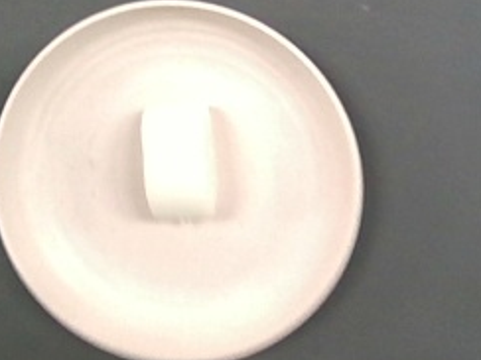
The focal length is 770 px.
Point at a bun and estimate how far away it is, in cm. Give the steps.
Position in the image: (176, 162)
Edges: (176, 104), (183, 221)
Apparent span = √((183 - 176)² + (221 - 104)²) = 117 px
Real span ≈ 6.2 cm
Distance from the camera = focal length · real span / apparent span = 770 · 6.2 / 117 = 40.8 cm
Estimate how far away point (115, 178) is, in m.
0.420
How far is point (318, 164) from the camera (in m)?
0.406
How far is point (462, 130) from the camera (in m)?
0.421
